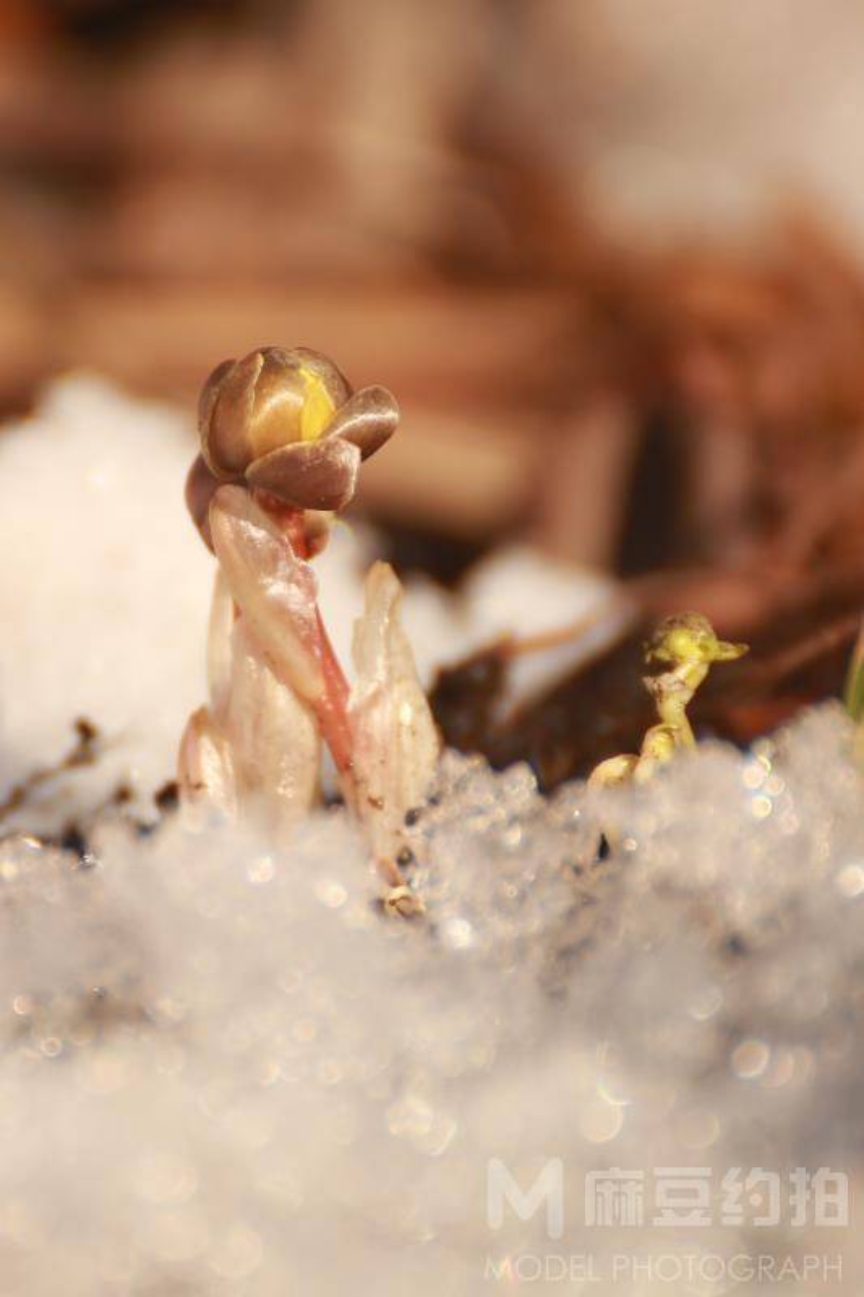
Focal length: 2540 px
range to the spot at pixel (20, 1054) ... 190 mm
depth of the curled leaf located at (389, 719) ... 190 mm
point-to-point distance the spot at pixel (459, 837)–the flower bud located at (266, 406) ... 36 mm
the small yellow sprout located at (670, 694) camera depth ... 190 mm
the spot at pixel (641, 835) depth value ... 191 mm
